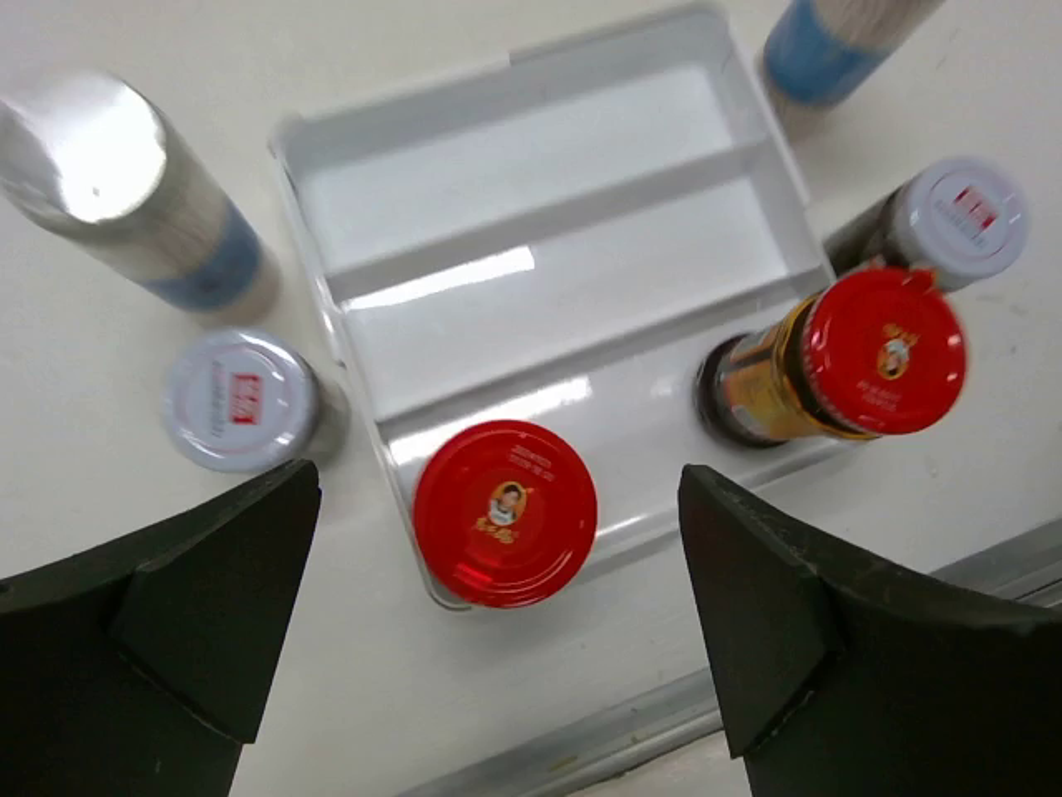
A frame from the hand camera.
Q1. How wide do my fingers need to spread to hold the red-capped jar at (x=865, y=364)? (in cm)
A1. The red-capped jar at (x=865, y=364): about 5.9 cm.

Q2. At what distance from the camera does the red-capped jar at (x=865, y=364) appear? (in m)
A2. Roughly 0.246 m from the viewpoint.

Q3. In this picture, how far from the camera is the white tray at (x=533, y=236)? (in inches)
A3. 15.1 in, roughly.

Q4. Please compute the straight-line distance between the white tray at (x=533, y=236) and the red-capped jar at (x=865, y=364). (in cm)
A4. That's roughly 20.2 cm.

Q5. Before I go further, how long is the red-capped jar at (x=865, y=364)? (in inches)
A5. About 5.2 in.

